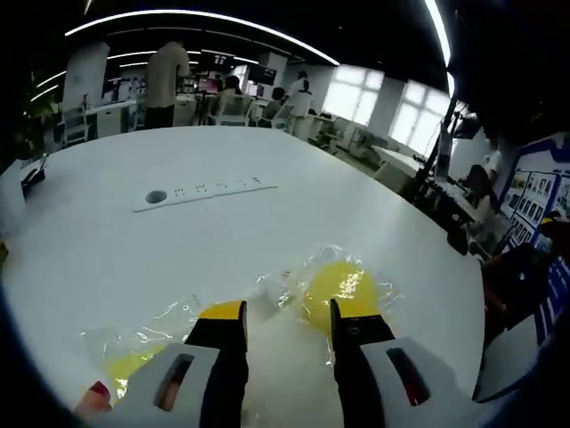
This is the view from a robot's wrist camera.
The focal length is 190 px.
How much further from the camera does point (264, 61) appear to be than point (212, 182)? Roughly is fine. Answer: ~447 cm
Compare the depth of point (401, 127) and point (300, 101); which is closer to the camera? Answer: point (300, 101)
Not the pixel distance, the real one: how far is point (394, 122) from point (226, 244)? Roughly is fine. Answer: ~507 cm
